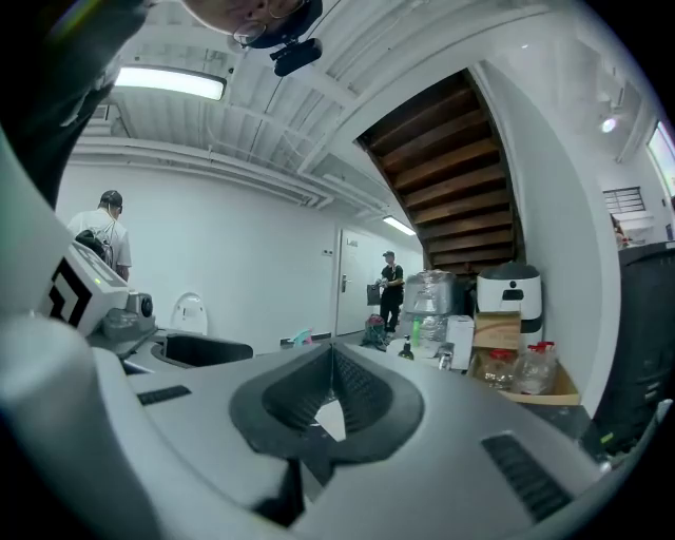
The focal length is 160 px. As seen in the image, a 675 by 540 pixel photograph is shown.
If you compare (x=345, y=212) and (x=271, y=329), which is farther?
(x=345, y=212)

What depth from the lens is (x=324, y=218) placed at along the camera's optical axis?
2.764m

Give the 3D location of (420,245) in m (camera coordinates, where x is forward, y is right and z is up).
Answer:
(4.988, 2.831, 0.715)

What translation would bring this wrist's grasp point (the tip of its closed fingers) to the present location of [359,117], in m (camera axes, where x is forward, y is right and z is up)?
(0.994, 0.212, 1.364)

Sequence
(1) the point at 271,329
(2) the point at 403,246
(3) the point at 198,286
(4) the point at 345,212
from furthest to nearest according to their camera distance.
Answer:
(2) the point at 403,246, (4) the point at 345,212, (1) the point at 271,329, (3) the point at 198,286

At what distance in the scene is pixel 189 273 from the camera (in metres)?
1.524

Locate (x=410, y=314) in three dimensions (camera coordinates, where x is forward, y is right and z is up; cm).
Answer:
(149.9, 75.8, -48.9)

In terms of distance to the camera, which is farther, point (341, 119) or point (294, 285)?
point (294, 285)

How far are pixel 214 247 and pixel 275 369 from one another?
88.68 inches

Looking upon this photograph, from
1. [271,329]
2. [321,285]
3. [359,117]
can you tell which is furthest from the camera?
[321,285]

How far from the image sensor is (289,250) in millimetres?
2343

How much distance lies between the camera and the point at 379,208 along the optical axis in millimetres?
2705

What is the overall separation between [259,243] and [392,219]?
2.384 meters

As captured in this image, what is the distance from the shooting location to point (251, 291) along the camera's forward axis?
1970 mm

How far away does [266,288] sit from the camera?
6.868 feet

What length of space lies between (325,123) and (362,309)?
3.034 m

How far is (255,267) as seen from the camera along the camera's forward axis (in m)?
2.032

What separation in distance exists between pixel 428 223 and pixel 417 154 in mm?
943

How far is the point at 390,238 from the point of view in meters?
3.940

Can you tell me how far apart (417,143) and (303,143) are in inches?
50.82

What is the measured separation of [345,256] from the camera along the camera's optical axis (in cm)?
298.5

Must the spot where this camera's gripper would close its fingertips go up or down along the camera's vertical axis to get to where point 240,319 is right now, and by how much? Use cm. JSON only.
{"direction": "down", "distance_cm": 63.0}

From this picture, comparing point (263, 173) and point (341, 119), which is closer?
point (341, 119)

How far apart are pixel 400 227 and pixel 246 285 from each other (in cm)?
307.3

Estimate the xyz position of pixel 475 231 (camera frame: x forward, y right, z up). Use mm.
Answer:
(1643, 1777, 447)

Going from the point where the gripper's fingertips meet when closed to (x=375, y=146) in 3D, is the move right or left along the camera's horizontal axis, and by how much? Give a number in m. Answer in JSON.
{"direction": "right", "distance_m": 0.434}

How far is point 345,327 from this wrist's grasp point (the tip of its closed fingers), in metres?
2.958
